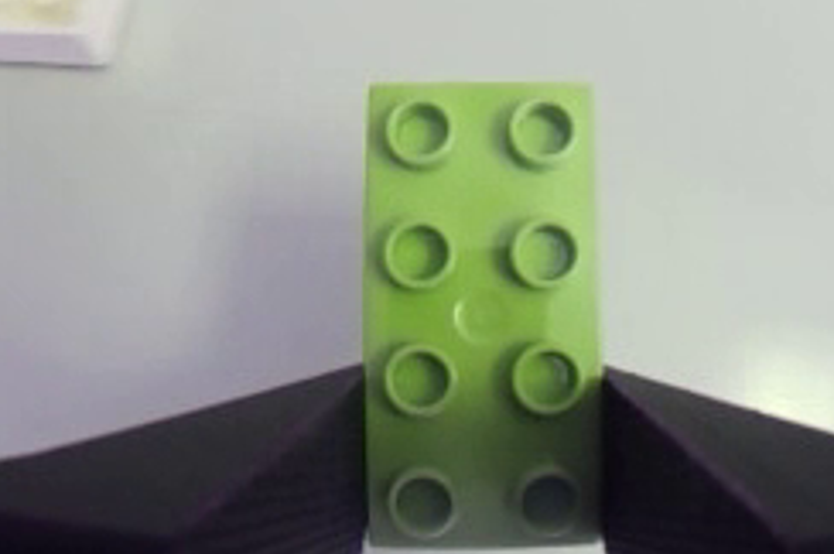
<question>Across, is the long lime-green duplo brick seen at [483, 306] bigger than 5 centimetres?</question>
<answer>No.</answer>
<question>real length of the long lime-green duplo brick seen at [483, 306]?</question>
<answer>0.06 metres.</answer>
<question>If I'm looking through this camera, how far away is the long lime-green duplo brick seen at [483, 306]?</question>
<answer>0.10 metres.</answer>
